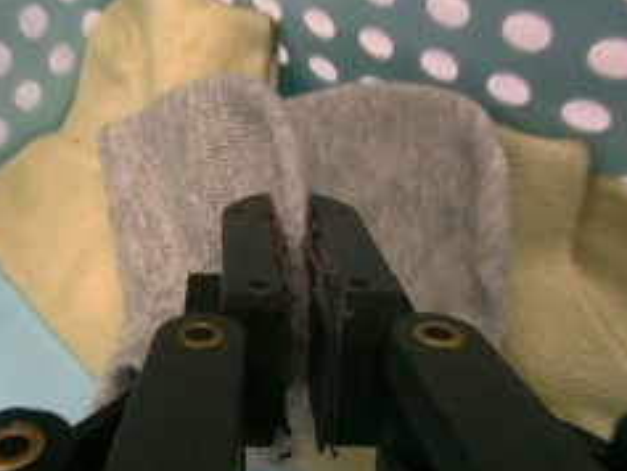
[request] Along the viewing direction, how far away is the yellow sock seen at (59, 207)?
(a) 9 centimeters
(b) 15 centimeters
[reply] (b)
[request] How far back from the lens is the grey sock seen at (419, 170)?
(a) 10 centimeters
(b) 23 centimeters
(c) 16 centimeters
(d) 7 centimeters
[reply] (a)
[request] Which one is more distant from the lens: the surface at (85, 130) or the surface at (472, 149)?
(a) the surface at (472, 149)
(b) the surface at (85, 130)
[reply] (b)
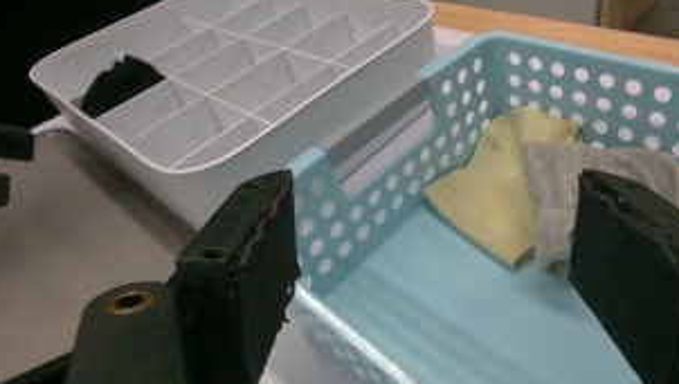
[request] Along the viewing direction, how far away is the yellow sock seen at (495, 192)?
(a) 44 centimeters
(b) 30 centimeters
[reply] (b)
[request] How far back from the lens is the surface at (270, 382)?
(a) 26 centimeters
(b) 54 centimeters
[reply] (a)
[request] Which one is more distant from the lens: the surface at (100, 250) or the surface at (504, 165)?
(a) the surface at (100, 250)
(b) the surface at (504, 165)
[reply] (a)
